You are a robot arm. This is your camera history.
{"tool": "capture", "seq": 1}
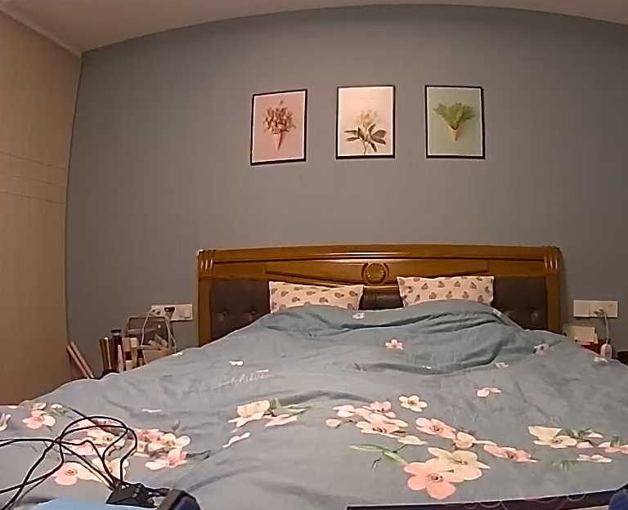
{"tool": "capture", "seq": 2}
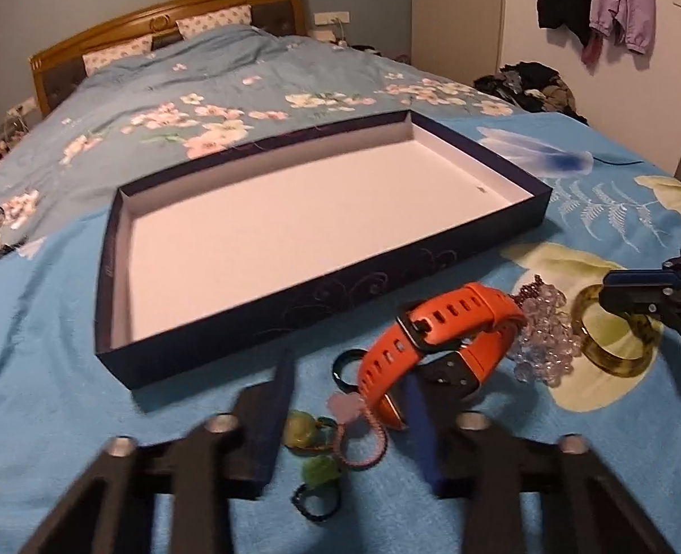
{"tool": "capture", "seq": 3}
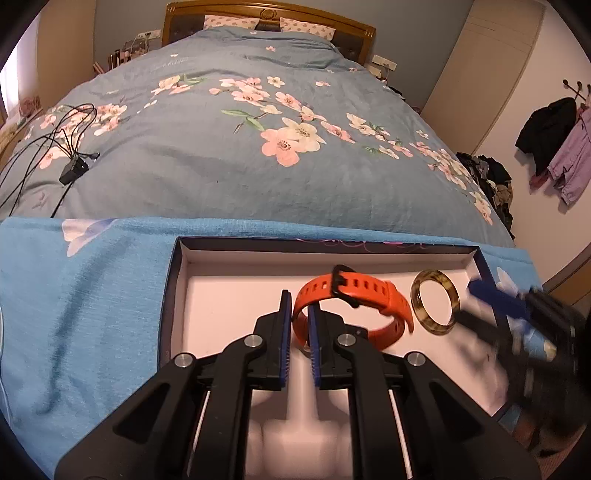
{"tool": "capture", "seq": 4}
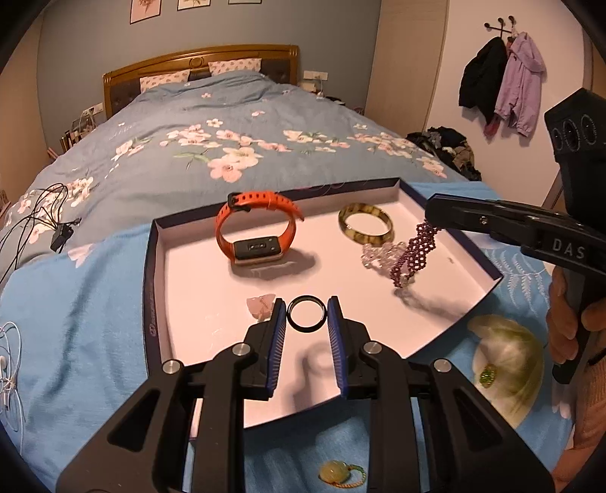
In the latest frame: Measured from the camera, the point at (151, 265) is sixteen centimetres away.
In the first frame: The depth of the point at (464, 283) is two hundred seventeen centimetres.
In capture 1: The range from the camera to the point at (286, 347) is one hundred seventy-seven centimetres.
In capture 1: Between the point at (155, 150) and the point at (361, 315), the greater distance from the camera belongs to the point at (155, 150).
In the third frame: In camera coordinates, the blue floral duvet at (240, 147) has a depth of thirty-two centimetres.
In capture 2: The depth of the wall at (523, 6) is one hundred twenty-three centimetres.
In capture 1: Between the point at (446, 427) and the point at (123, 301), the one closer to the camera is the point at (446, 427).
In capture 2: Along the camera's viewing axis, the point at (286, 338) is seventeen centimetres out.
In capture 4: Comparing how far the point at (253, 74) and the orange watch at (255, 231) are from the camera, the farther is the point at (253, 74).
